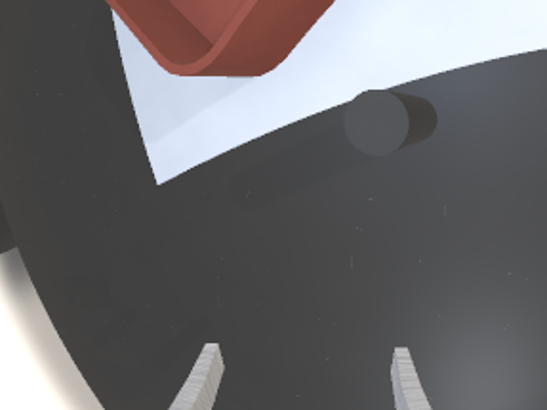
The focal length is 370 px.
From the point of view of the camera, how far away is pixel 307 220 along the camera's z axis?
27.3 centimetres

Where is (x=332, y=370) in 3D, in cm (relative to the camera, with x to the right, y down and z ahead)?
(5.0, 14.8, 29.9)

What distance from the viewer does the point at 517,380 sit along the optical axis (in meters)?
0.204

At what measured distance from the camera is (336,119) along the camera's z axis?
0.788 ft

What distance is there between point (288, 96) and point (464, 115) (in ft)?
0.396

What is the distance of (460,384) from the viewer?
23.2cm

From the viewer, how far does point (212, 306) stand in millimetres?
364

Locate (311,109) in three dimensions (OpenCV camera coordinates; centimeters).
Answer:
(2.5, -6.6, 24.8)

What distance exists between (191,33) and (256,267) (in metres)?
0.205

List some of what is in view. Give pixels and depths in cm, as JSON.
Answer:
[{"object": "cylinder", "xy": [387, 121], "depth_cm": 14.7}]

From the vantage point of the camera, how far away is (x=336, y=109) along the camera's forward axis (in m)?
0.239

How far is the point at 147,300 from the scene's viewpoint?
43.5cm

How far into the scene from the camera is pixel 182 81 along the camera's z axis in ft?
1.013

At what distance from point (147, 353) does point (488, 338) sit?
1.487ft

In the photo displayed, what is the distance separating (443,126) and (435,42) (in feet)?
0.173
